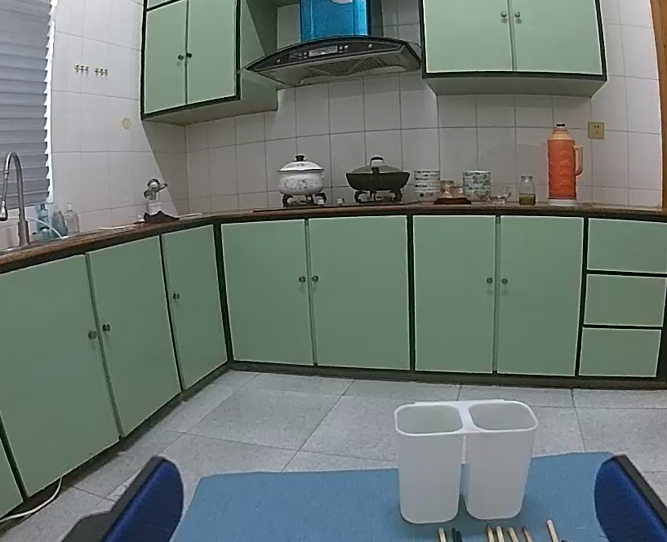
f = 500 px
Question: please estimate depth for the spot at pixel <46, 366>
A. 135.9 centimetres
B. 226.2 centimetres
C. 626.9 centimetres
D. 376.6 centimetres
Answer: A

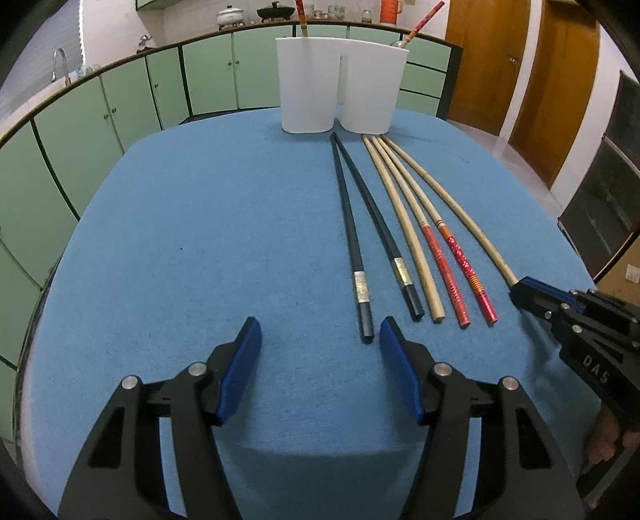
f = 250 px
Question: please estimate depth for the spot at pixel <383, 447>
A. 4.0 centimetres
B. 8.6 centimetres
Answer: B

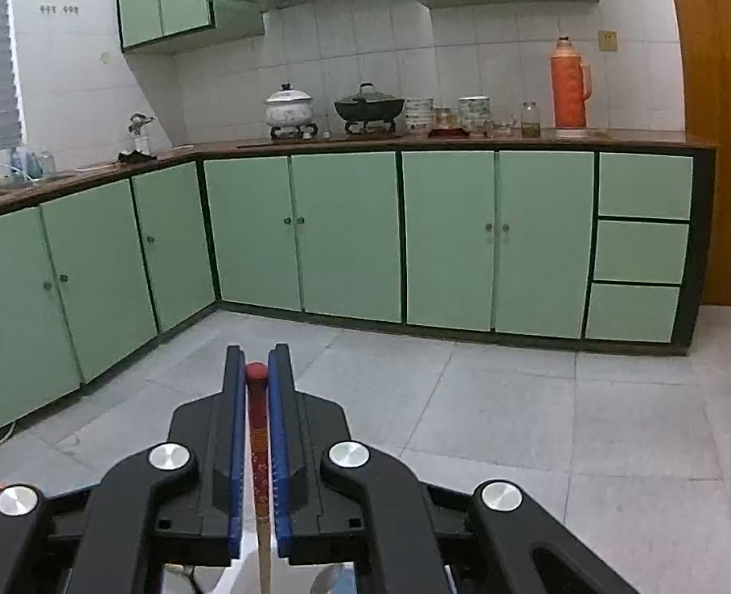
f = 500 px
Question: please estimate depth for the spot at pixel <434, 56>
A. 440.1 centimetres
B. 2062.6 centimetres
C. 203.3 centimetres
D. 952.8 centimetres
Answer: C

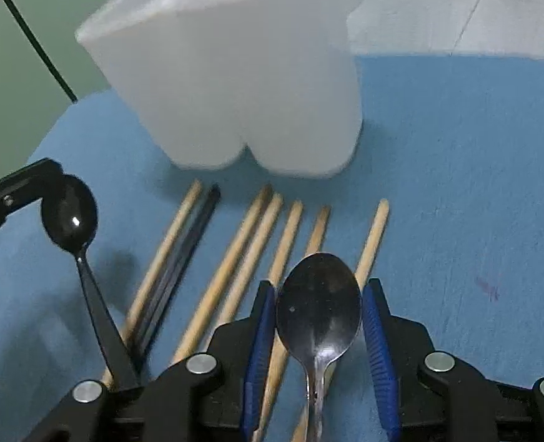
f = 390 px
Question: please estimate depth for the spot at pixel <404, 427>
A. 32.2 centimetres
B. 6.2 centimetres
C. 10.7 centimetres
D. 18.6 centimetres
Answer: B

